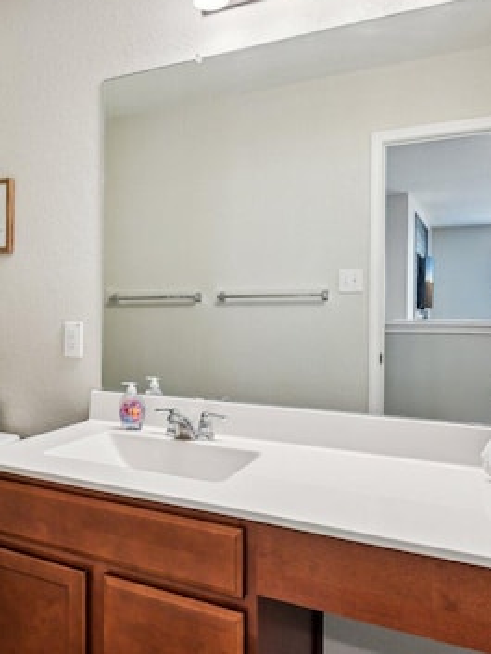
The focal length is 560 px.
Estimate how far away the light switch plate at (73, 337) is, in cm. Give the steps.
Endpoints: (73, 320), (73, 358)
Real size ≈ 13.2 cm
Apparent size = 358 − 320 = 38 px
Depth = focal length × real size / apparent size = 560 × 13.2 / 38 = 194.5 cm
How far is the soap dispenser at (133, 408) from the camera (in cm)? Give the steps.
Endpoints: (131, 381), (131, 430)
Real size ≈ 14.8 cm
Apparent size = 430 − 381 = 49 px
Depth = focal length × real size / apparent size = 560 × 14.8 / 49 = 169.1 cm
